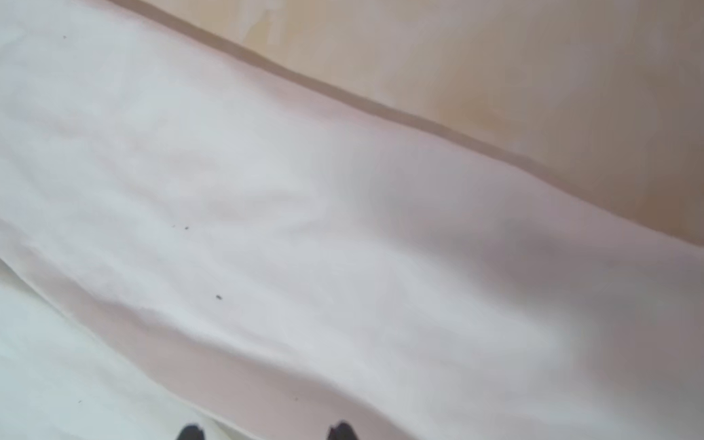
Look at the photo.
### How far is the surface at column 229, row 60 from me, looking through this camera (metres)?
0.163m.

### How far is the surface at column 438, row 238 from me, looking through this camera (metres)?
0.160m.

### How far is the surface at column 233, row 159 from me, looking through this camera (metres)?
0.168m.

### How far is the surface at column 79, row 431 from me, looking through this camera (metres)?
0.207m.

